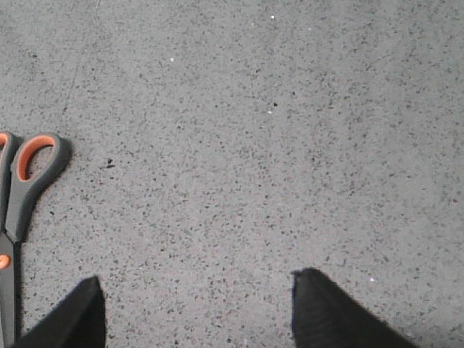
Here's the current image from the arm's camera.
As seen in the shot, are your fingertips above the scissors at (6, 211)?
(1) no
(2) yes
1
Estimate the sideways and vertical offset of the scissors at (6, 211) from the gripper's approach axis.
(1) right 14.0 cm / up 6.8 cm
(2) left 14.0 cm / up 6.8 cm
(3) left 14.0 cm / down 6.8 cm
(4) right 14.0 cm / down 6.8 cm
3
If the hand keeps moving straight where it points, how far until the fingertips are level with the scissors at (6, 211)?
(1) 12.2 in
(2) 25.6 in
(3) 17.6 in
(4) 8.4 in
4
